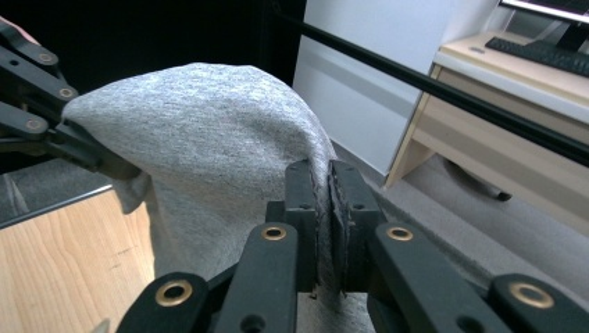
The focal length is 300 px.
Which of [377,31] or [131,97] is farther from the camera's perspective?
[377,31]

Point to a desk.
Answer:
(500, 104)

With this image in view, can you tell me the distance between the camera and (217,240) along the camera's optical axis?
0.523ft

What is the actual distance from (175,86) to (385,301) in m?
0.106

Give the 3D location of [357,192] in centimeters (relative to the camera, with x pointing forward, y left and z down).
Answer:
(8.5, -1.8, 0.7)

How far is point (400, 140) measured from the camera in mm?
1414

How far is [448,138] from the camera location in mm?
1262

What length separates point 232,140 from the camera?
0.367 feet

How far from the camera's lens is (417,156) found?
1628mm

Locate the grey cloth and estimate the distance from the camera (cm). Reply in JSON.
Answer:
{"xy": [209, 146], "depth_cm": 11.4}

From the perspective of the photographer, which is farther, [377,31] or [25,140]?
[377,31]

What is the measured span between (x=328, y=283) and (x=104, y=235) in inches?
20.62

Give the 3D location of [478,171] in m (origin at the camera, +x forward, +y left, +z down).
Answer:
(1.217, -0.749, 0.021)

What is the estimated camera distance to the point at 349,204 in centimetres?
7.8

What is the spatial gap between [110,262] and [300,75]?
1464 millimetres

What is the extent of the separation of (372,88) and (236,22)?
2.238 ft

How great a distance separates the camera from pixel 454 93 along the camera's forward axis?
0.849m

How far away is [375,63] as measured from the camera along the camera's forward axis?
99.9 cm

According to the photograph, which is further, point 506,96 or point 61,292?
point 506,96
